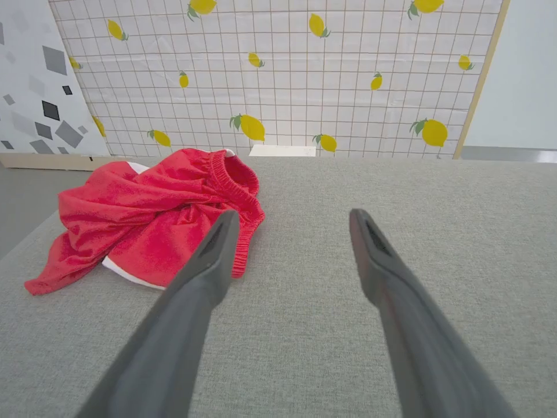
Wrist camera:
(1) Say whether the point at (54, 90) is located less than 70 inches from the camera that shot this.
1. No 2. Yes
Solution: 2
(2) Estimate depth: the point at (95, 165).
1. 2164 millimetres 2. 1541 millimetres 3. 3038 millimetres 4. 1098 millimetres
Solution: 4
